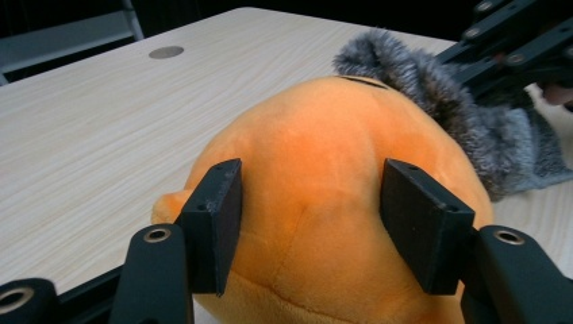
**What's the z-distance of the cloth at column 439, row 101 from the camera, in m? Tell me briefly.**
I'd estimate 0.146 metres.

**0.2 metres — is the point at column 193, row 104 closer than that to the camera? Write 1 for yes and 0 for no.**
0

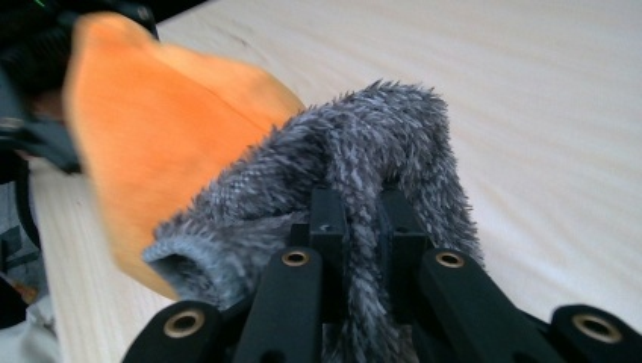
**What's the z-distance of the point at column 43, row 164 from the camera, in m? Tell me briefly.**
I'd estimate 0.314 metres.

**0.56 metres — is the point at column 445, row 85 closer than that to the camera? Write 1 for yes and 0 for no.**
1

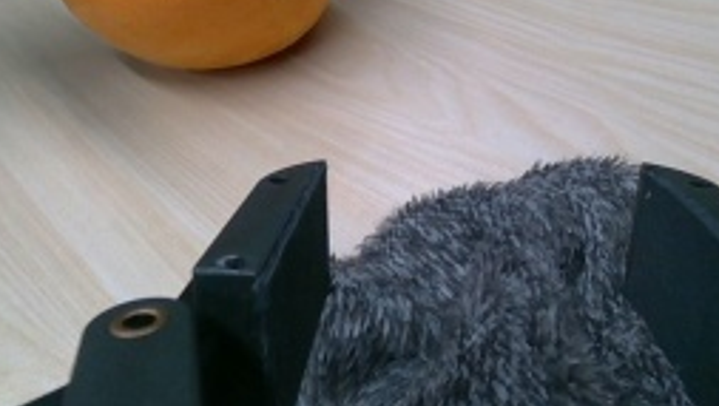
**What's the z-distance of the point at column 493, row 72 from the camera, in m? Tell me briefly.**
I'd estimate 0.249 metres.

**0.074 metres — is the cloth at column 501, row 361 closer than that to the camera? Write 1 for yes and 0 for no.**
0

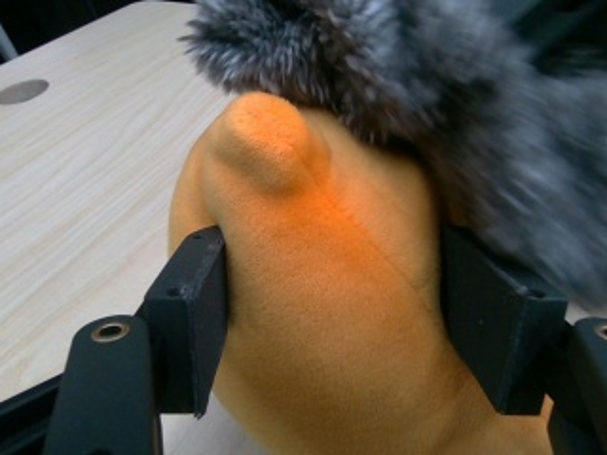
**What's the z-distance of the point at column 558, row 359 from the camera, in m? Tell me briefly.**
I'd estimate 0.067 metres.

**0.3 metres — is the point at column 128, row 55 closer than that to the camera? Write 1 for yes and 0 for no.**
0

